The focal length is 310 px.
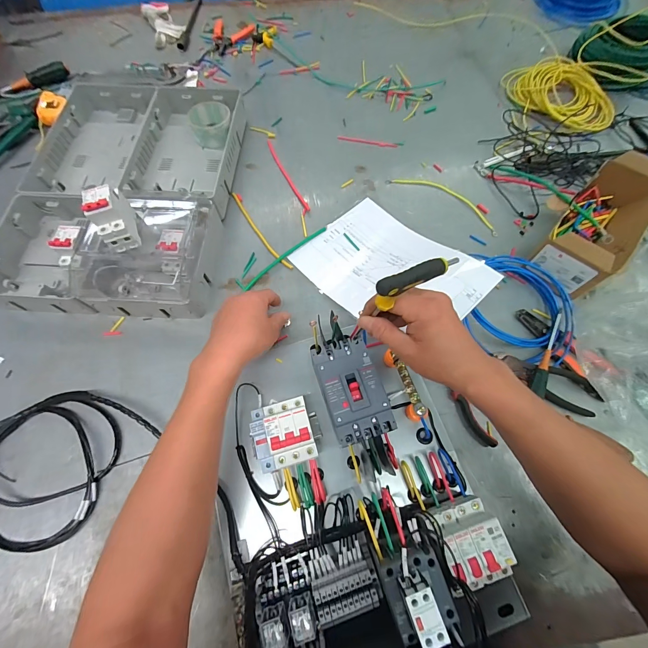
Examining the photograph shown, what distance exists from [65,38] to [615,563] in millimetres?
1496

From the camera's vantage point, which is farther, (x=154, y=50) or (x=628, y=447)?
(x=154, y=50)

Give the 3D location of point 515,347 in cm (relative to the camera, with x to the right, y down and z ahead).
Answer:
(29.8, 3.6, 48.5)

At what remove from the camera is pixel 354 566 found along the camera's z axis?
34.9 cm

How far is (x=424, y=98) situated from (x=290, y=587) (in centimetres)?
94.1

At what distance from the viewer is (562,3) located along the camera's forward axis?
2.855ft

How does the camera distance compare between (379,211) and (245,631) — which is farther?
(379,211)

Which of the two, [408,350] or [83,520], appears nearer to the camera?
[408,350]

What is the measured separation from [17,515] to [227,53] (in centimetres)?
103.1

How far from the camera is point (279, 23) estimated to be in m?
0.841

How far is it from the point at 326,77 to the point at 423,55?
0.265m

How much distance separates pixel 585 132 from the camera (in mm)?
679

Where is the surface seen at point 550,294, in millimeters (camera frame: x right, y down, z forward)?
(366, -48, 502)

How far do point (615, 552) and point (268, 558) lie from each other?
35.1 cm

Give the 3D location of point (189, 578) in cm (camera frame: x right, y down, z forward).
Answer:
(-12.4, 23.4, 28.6)

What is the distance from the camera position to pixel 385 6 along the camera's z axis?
0.885 m

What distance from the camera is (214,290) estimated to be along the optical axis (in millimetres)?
533

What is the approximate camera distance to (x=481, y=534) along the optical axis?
0.334 meters

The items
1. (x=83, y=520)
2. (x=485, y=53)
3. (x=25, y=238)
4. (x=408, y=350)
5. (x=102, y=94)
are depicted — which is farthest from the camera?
(x=485, y=53)

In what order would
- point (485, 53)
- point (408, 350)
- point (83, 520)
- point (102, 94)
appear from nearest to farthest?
point (408, 350) → point (83, 520) → point (102, 94) → point (485, 53)

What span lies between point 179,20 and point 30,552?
47.13 inches

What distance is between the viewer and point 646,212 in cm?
49.0

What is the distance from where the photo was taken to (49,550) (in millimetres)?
391
